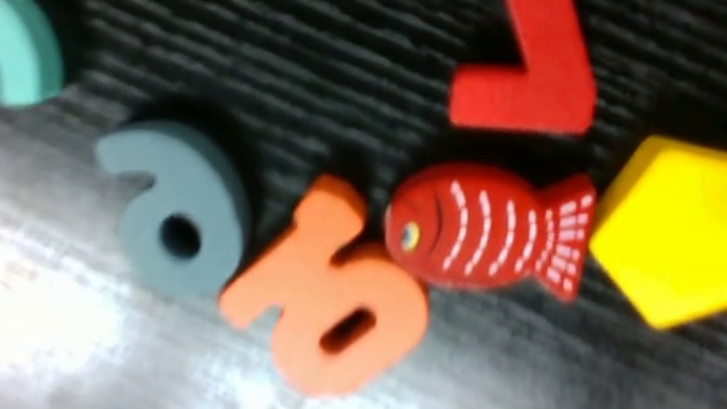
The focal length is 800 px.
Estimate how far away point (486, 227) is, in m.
0.16
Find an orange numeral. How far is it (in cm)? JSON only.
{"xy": [328, 291], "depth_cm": 17.3}
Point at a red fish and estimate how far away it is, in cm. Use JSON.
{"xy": [487, 233], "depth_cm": 15.9}
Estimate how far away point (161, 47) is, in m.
0.17
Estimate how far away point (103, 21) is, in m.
0.17
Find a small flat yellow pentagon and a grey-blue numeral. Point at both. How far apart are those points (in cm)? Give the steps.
Small flat yellow pentagon: pixel (667, 224), depth ≈ 15.3 cm
Grey-blue numeral: pixel (175, 205), depth ≈ 17.0 cm
Offset across the image ≈ 9.6 cm
Depth offset = 17.0 - 15.3 = 1.7 cm
Straight-line distance = √(offset across the image² + depth offset²) = √(9.6² + 1.7²) = 9.7 cm
